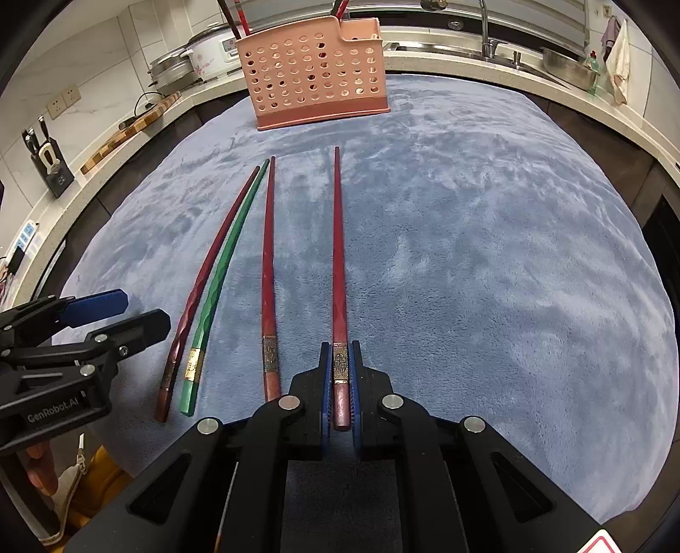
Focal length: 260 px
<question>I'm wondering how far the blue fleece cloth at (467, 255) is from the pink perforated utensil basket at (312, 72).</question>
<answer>about 287 mm</answer>
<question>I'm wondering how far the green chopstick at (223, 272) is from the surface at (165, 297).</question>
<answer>about 56 mm</answer>
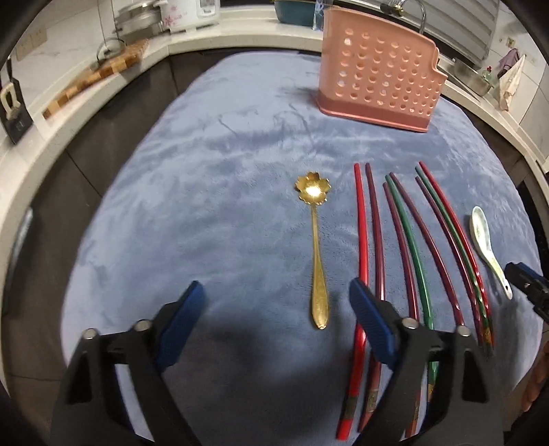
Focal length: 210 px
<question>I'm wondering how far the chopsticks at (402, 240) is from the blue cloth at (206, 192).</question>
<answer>about 171 mm</answer>
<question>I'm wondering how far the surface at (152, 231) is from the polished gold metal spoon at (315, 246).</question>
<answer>about 128 mm</answer>
